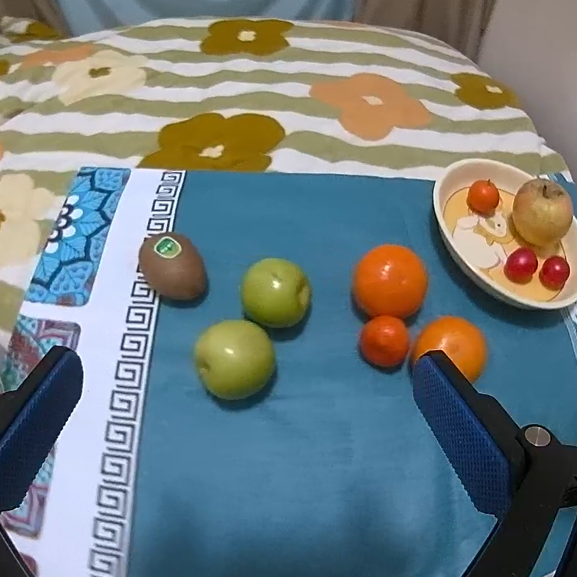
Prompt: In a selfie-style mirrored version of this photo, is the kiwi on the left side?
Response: no

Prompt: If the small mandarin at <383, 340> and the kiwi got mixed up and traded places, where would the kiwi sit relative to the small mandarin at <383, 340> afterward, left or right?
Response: right

